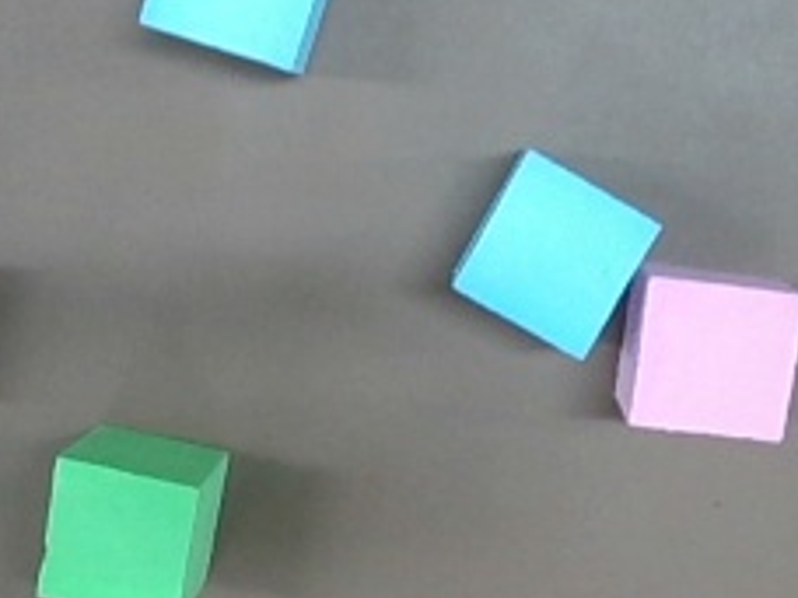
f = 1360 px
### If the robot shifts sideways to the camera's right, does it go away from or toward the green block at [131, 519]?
away from

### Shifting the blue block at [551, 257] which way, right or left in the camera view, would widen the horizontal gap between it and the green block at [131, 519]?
right

